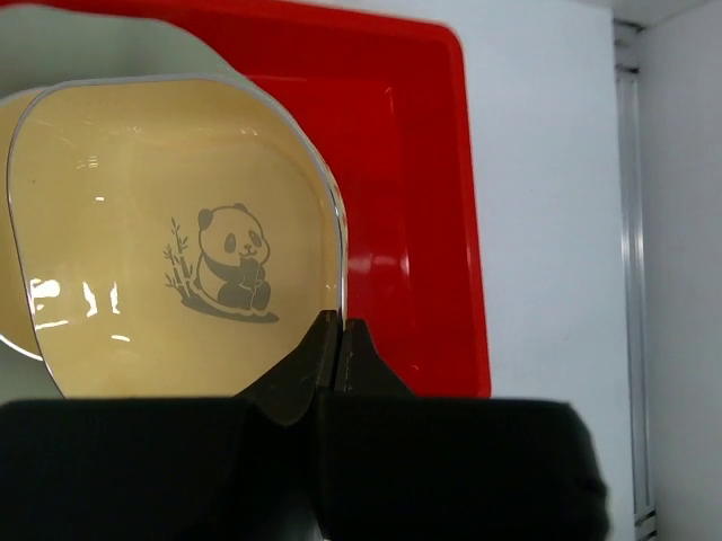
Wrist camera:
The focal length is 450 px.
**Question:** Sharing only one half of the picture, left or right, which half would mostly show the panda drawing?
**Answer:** left

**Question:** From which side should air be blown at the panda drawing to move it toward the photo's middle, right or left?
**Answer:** left

